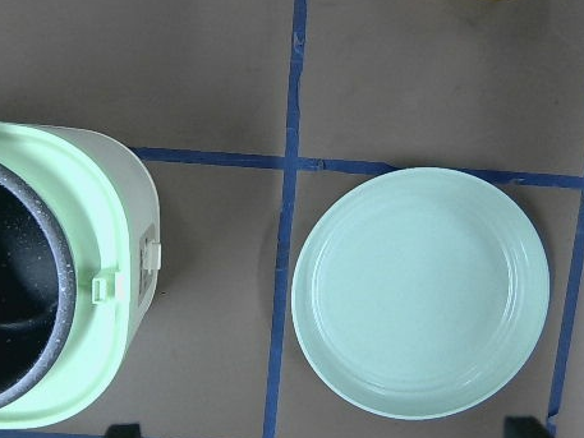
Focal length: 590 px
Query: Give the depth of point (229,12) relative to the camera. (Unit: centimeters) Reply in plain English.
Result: Seen from the camera, point (229,12) lies at a depth of 44.0 centimeters.
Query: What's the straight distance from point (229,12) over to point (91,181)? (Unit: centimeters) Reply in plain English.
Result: Measured in 3D, the distance from point (229,12) to point (91,181) is 21.1 centimeters.
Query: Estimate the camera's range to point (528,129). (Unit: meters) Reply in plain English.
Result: The range from the camera to point (528,129) is 0.467 meters.
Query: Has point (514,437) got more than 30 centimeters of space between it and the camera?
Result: No.
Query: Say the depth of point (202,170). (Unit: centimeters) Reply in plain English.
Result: Measured from the camera, point (202,170) is 45.8 centimeters away.
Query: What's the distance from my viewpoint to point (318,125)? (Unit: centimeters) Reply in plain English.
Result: The camera sees point (318,125) at a depth of 45.8 centimeters.
